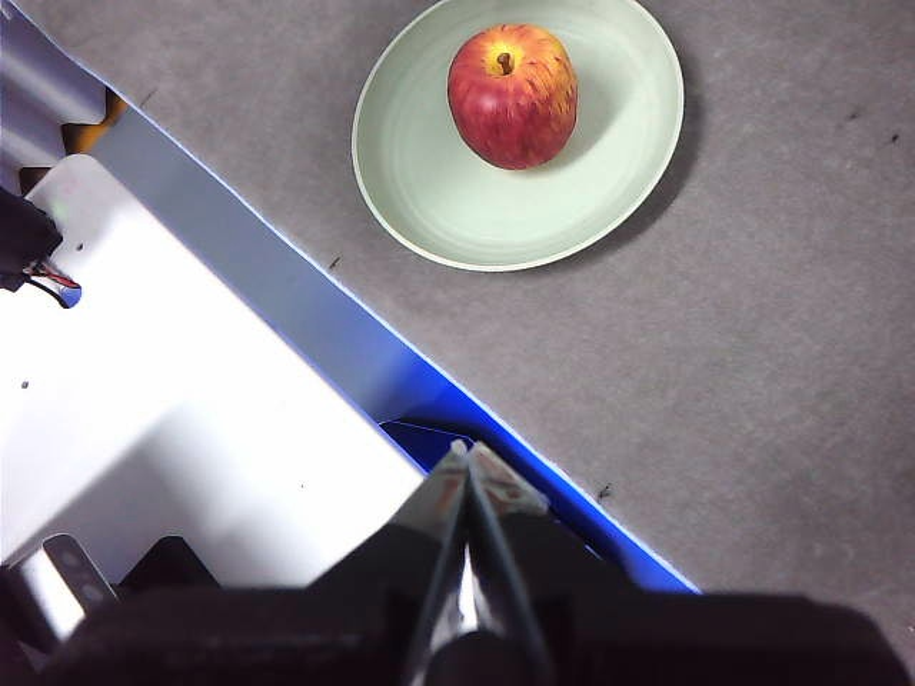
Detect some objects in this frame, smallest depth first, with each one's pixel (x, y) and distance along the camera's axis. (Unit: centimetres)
red apple: [512, 89]; 33.3 cm
light green plate: [415, 173]; 41.4 cm

